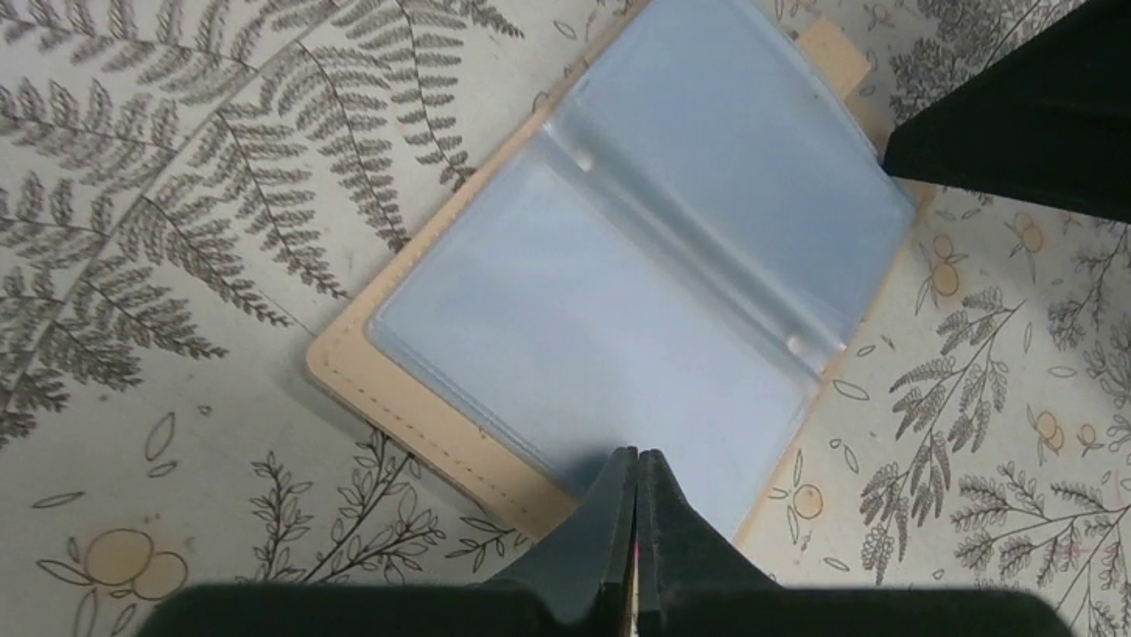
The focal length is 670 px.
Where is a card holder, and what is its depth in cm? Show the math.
Position in the image: (619, 302)
Endpoints: (500, 158), (791, 436)
Size in pixels = sqrt((791 - 500)^2 + (436 - 158)^2) = 402 px
Real size ≈ 10.0 cm
Depth = focal length * real size / size in pixels = 670 * 10.0 / 402 = 16.7 cm
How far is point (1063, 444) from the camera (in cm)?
22.1
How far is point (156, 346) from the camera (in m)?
0.127
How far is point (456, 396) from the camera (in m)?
0.142
